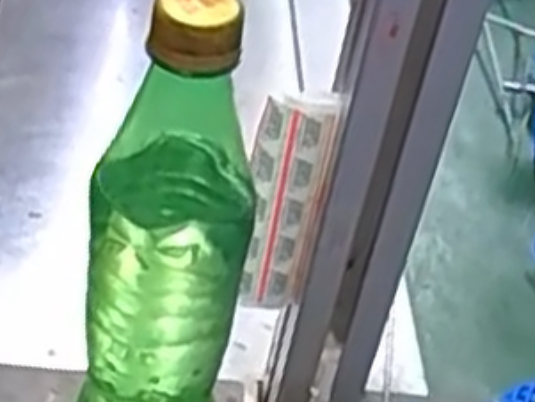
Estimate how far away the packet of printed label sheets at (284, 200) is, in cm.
49.0
